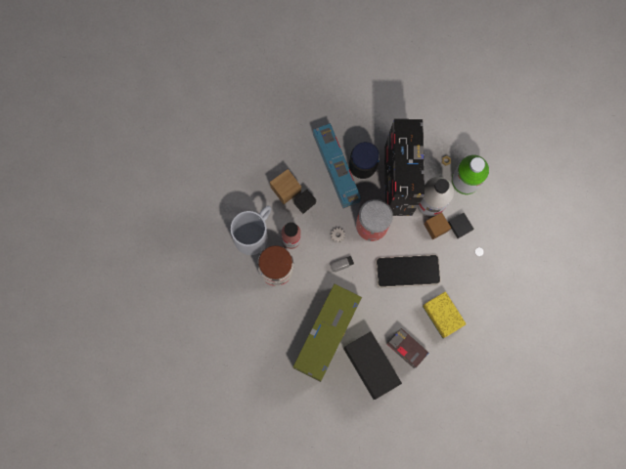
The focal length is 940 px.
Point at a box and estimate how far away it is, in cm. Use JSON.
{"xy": [408, 348], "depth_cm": 205.7}
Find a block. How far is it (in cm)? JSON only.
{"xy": [304, 201], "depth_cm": 212.0}
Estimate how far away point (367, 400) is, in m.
2.080
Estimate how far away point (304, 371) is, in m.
2.016
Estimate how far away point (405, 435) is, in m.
2.067
